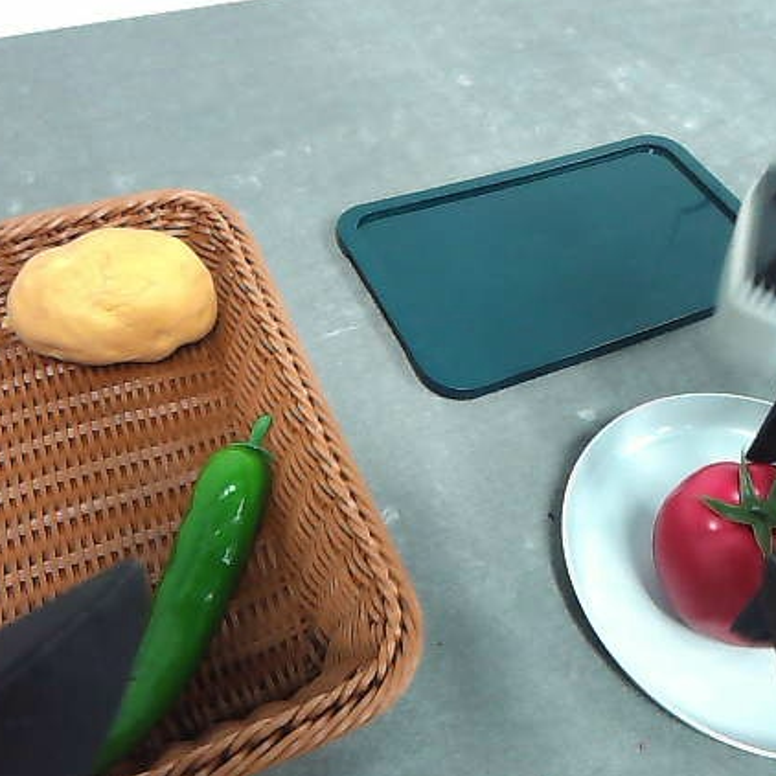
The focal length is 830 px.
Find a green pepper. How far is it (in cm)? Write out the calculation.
Position in the image: (197, 570)
Opposite edges: (142, 740), (260, 417)
Size in pixels = √((260 - 142)² + (740 - 417)²) = 344 px
Real size ≈ 14.1 cm
Distance from the camera = focal length · real size / size in pixels = 830 · 14.1 / 344 = 34.0 cm
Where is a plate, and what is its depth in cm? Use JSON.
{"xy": [611, 526], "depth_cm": 41.0}
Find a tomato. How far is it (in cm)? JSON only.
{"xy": [721, 552], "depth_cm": 34.6}
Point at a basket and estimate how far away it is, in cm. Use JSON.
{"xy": [353, 563], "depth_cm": 32.9}
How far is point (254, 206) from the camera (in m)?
0.544
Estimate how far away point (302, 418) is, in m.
0.364
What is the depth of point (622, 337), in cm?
49.3
